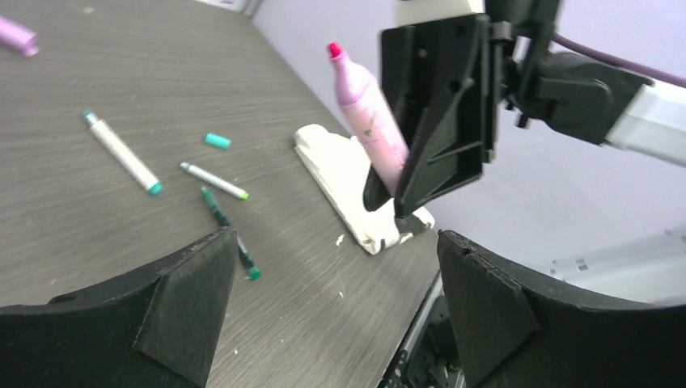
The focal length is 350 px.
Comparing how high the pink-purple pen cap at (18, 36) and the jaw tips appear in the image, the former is higher.
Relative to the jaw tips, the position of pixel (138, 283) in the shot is lower.
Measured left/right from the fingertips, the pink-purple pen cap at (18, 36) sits 32 centimeters to the left.
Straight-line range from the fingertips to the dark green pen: 24 centimeters.
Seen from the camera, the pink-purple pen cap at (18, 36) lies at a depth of 34 centimeters.
